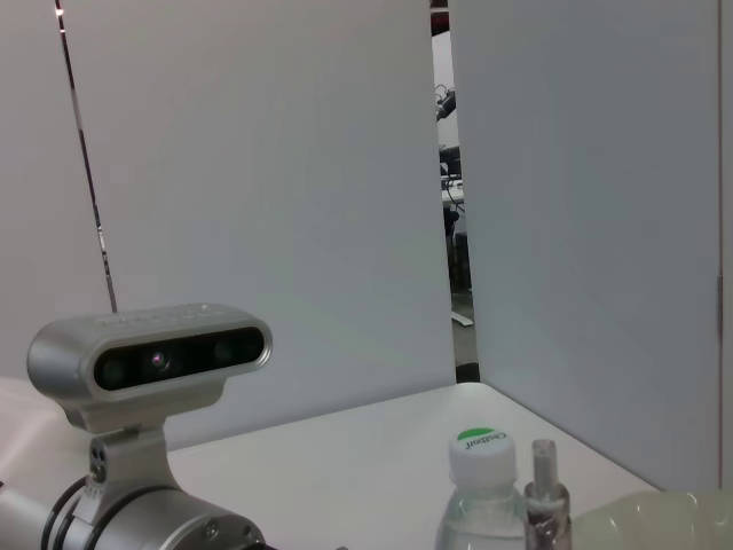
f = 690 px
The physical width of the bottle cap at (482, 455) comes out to 3.1cm.
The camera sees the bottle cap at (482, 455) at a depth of 32.9cm.
